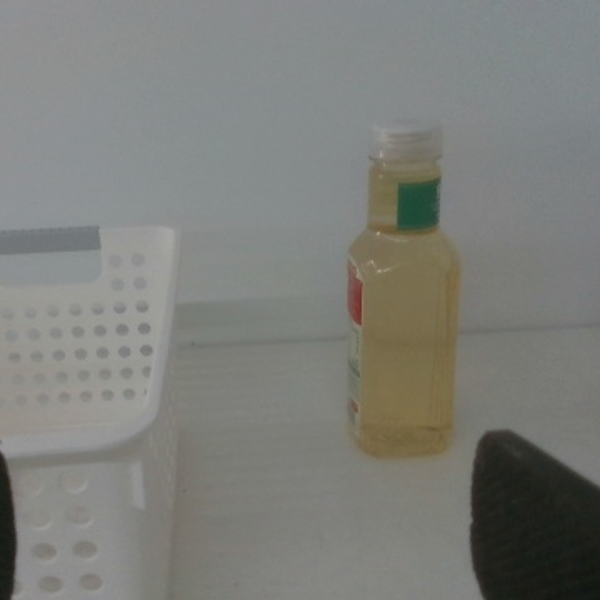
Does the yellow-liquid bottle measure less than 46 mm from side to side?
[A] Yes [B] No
B
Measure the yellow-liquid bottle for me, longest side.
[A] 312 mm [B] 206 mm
B
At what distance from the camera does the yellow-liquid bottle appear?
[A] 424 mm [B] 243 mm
A
